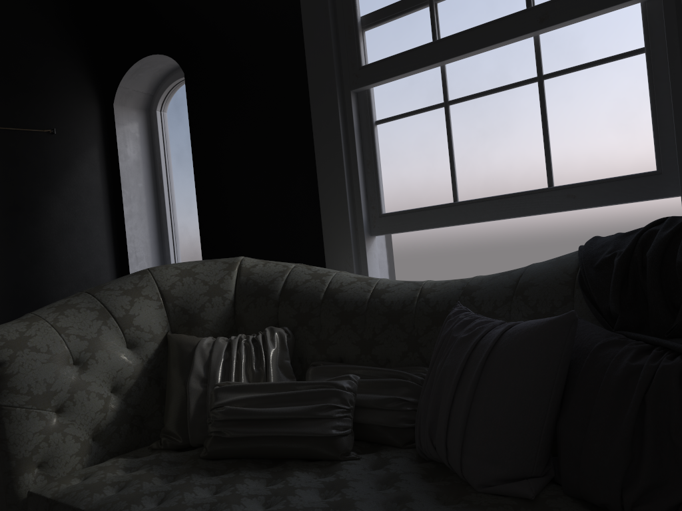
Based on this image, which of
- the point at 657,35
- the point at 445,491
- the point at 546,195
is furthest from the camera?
the point at 546,195

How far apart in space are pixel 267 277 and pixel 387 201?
75cm

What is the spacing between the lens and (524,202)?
2.46 metres

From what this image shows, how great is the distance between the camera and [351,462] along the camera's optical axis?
1.78 metres

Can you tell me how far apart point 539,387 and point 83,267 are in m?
3.56

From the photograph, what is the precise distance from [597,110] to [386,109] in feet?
3.21

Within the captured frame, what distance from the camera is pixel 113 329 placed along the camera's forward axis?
2.29m

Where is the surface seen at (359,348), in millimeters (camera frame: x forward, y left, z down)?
(2197, -68, 302)

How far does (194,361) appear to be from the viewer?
87.3 inches

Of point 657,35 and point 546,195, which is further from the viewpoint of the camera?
point 546,195

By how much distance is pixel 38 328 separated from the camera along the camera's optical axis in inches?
84.4

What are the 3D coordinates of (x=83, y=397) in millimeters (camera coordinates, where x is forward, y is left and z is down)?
(2127, 927, 470)

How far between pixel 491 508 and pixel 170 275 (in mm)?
1660

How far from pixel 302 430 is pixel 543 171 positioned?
57.1 inches

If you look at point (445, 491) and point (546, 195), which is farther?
point (546, 195)

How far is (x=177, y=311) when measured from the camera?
2448 mm

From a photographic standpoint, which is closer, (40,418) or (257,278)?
(40,418)

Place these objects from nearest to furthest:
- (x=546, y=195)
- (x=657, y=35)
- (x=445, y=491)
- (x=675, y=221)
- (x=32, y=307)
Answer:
(x=445, y=491) → (x=675, y=221) → (x=657, y=35) → (x=546, y=195) → (x=32, y=307)

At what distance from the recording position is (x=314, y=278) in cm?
248

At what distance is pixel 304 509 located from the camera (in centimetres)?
147

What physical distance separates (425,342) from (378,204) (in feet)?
3.39

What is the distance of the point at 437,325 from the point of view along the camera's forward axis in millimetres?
2043

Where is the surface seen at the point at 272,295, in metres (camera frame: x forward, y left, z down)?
(2.47, 0.29, 0.12)
